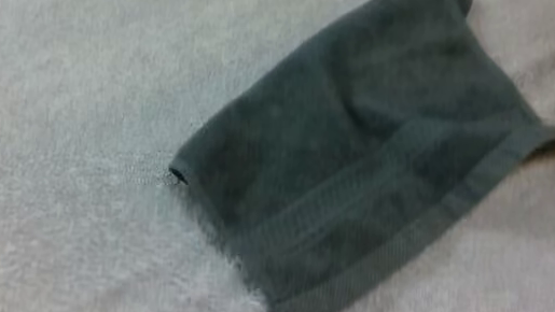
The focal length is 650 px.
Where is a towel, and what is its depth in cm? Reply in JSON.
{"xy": [369, 141], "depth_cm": 42.8}
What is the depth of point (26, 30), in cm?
44.8
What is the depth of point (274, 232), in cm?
38.6
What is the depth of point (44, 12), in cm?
45.9
